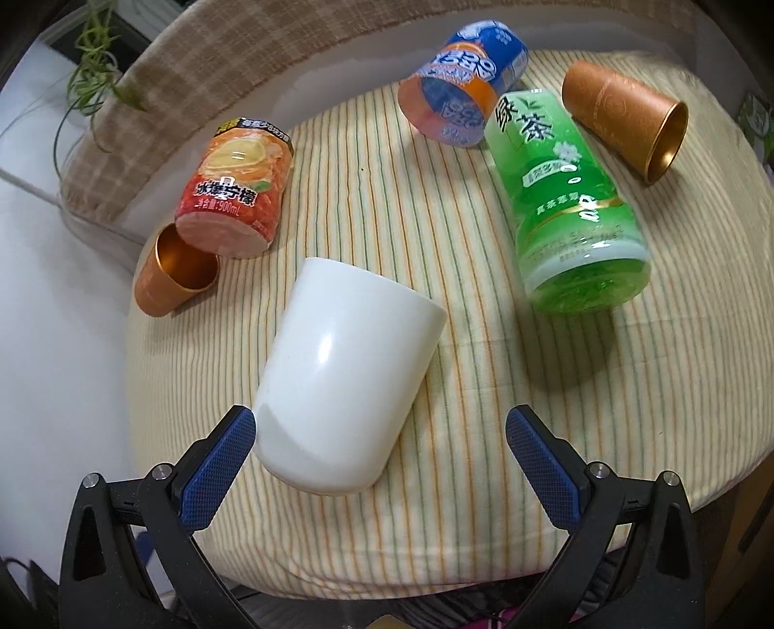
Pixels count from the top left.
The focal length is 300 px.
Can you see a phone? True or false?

false

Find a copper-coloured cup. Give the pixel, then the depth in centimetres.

(172, 274), 20.9 centimetres

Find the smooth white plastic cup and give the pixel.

(346, 373)

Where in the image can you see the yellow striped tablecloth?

(484, 387)

